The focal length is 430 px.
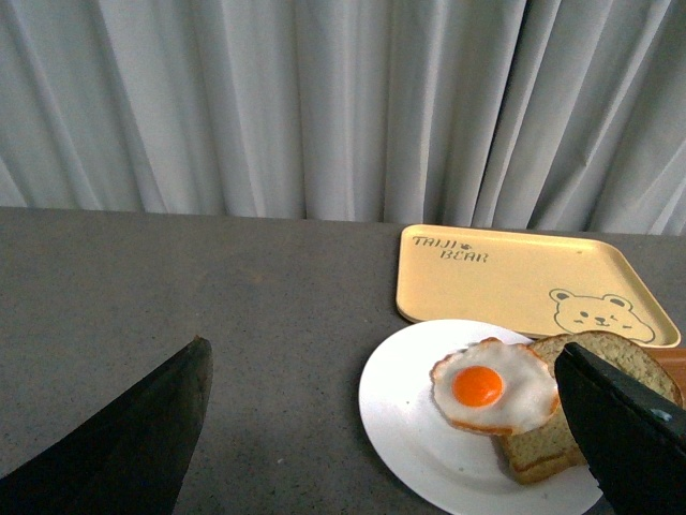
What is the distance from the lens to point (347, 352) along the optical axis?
1.456ft

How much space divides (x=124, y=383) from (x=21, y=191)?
50.5 centimetres

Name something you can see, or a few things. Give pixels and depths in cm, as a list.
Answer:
- plate (413,433): 35.6 cm

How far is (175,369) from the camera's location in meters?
0.085

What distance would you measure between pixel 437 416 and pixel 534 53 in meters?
0.443

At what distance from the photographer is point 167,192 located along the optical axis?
66.6cm

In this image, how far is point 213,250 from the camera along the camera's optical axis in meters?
0.629

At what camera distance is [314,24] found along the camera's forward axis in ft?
1.742

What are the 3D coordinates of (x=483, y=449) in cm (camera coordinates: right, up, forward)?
(11.5, -15.1, 34.6)

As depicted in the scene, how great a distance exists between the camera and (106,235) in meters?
0.669

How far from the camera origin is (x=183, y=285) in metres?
0.546

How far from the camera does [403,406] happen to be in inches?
14.88

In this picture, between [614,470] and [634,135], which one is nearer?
[614,470]

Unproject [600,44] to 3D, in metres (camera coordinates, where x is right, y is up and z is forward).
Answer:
(0.319, 0.270, 0.524)

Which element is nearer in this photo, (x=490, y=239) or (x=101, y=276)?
(x=101, y=276)

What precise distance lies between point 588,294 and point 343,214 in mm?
364

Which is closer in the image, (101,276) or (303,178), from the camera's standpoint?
(101,276)

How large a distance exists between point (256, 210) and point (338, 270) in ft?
0.653
